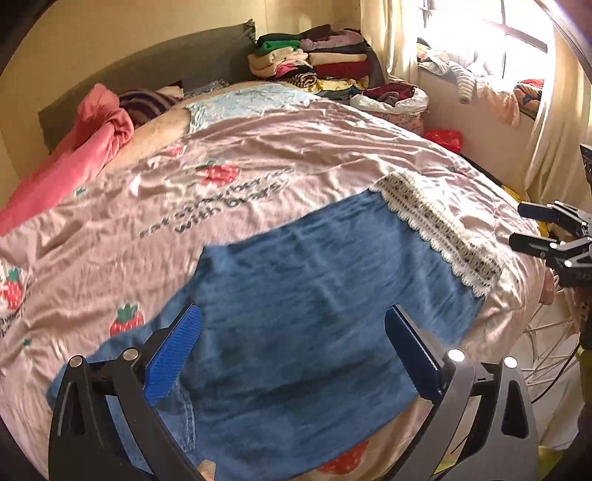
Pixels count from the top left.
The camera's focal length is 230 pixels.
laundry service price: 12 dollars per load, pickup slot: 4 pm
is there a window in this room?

yes, there's a bright window at the upper right.

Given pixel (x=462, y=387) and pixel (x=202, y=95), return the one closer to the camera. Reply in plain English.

Of pixel (x=462, y=387) and pixel (x=202, y=95), the camera is closer to pixel (x=462, y=387).

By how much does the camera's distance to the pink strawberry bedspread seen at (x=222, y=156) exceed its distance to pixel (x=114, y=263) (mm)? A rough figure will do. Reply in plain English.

How much farther the pink strawberry bedspread seen at (x=222, y=156) is than pixel (x=114, y=263) from the camera: 169 millimeters.

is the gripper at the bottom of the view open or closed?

it's open, with a wide gap between its two jaws.

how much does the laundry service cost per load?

it costs 12 dollars per load.

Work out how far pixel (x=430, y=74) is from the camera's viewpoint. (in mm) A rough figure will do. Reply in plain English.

Pixel (x=430, y=74) is at a depth of 1074 millimeters.

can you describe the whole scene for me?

it's a bedroom with a bed under a pink strawberry-print cover, and a blue garment with a cream lacy trim is spread out on top. folded clothes are stacked up behind the bed, and more fabric sits by a bright window with pale curtains. black gripper jaws show at the bottom, and another dark gripper-like device pokes in from the right.

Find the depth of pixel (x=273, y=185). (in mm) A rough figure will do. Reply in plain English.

Along the camera's viewing axis, pixel (x=273, y=185) is 342 millimeters out.

